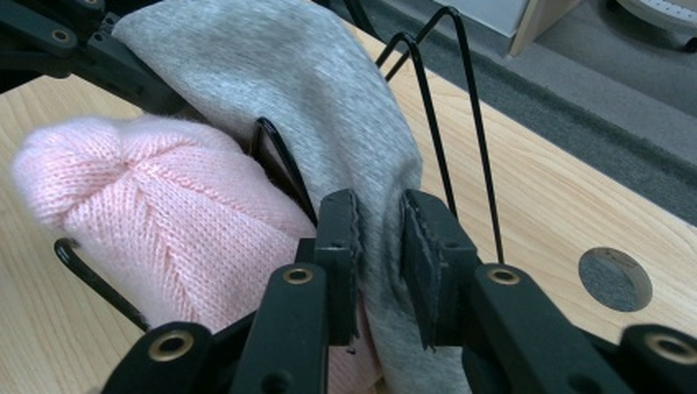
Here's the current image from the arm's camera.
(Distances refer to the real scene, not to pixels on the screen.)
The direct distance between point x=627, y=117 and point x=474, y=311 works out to 1.393 m.
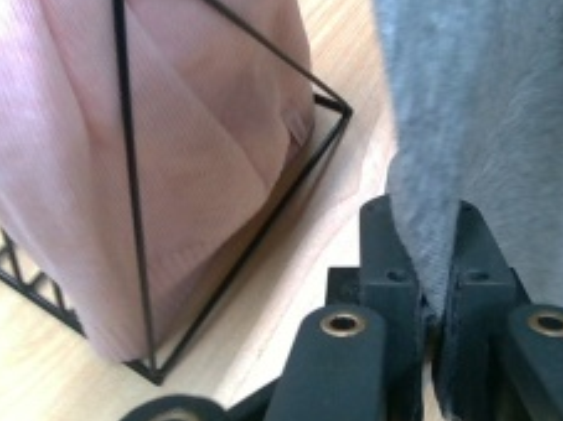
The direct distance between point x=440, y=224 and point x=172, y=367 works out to 0.224 m.
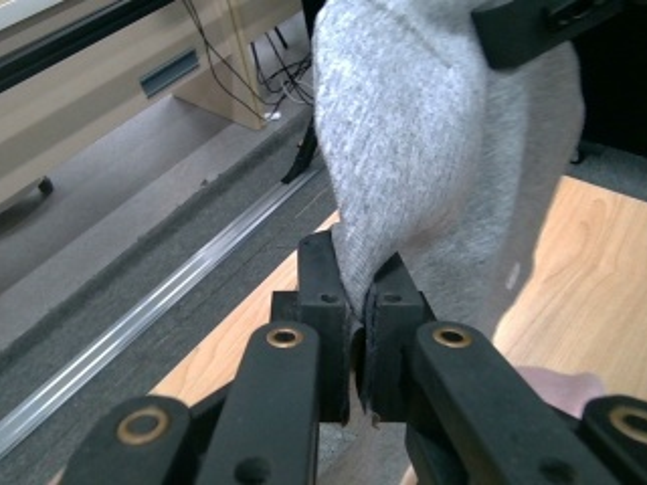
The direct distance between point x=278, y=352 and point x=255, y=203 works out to 1.385 m.
